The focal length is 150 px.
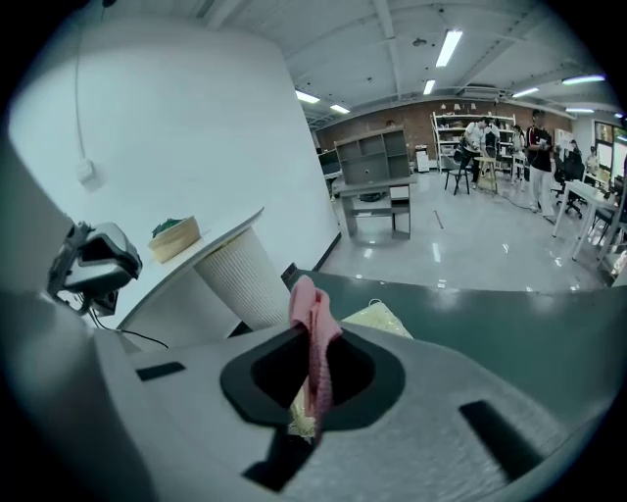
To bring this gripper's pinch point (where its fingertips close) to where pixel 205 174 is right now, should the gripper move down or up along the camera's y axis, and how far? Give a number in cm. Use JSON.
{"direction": "up", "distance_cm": 49.2}

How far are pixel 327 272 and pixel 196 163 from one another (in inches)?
62.66

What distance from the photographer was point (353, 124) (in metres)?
4.328

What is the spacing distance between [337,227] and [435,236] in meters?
1.352

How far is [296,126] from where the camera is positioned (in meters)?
1.328

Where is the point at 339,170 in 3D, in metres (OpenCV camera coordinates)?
(0.620, -1.985, 3.544)

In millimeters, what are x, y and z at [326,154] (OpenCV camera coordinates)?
(283, -2321, 3352)

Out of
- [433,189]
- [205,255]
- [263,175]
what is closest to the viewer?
[205,255]

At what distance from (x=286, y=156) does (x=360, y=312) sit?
141.3 centimetres

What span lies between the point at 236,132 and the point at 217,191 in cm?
47.5

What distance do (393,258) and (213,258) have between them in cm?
167.4

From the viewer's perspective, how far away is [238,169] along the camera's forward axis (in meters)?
0.895

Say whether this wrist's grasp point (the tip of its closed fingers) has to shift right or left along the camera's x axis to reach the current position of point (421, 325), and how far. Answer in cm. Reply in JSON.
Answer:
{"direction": "right", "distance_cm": 57.5}

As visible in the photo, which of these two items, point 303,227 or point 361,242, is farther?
point 361,242

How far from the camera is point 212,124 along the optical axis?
0.675 metres

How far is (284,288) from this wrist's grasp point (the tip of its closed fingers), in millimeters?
640

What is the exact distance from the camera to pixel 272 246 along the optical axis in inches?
47.07

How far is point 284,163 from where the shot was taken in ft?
4.092

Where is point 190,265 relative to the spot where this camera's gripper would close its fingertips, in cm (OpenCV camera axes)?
(-31.2, -0.6, 20.4)

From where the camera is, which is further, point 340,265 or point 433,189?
point 433,189

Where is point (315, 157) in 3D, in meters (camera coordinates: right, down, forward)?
(0.006, -1.095, 1.646)

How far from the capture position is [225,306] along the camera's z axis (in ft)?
2.870

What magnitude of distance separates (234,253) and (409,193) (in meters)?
1.726

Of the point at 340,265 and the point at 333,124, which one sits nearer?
the point at 340,265

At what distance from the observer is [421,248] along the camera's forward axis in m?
1.516

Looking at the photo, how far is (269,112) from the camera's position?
3.391 ft

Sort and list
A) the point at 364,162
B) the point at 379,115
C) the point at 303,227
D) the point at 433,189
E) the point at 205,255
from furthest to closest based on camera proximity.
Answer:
the point at 379,115, the point at 433,189, the point at 364,162, the point at 303,227, the point at 205,255
